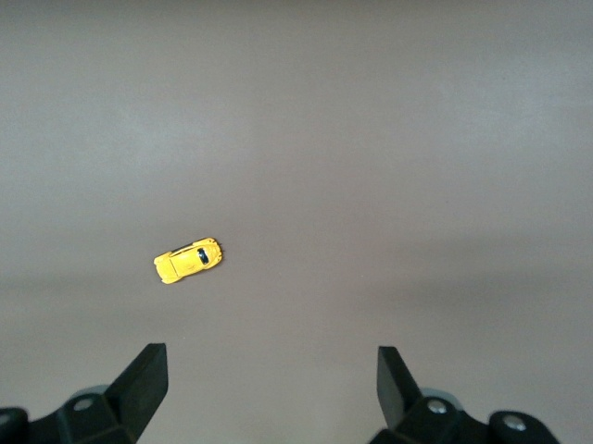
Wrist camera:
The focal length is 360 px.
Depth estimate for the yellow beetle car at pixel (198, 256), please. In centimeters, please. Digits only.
54.2
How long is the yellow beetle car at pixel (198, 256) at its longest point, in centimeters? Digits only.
10.4
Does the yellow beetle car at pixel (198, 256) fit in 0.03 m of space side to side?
no
